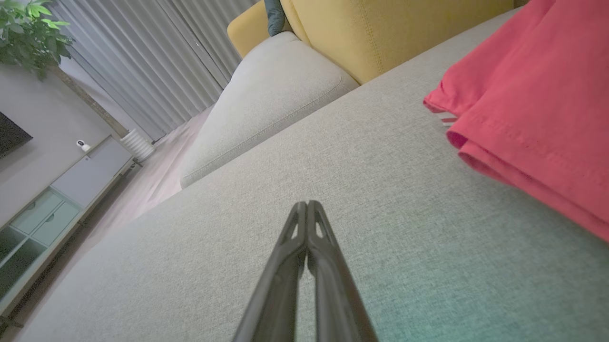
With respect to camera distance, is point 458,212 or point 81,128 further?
point 81,128

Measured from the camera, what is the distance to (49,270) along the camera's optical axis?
184.8 centimetres

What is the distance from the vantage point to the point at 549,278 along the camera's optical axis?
105 mm

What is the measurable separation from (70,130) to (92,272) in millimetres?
3273

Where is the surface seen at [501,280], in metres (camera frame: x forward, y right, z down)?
(0.114, 0.098, 0.045)

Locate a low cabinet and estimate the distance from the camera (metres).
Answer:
(57, 194), 1.885 metres

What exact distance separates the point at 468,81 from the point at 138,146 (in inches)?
145.85

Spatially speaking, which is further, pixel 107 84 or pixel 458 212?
pixel 107 84

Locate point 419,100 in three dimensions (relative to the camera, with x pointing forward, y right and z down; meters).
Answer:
(0.241, 0.118, -0.093)

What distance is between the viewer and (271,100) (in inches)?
24.27

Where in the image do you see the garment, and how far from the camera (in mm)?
[532,99], 115 mm

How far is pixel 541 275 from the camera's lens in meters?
0.107

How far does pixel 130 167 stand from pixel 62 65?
1554 mm

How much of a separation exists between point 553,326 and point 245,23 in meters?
2.859

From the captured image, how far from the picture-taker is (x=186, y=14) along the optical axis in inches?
113.50

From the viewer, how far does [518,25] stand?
6.14 inches

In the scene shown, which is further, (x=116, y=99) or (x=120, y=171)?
(x=116, y=99)

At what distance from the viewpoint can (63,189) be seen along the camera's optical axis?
1.931m

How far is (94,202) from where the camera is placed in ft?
7.104
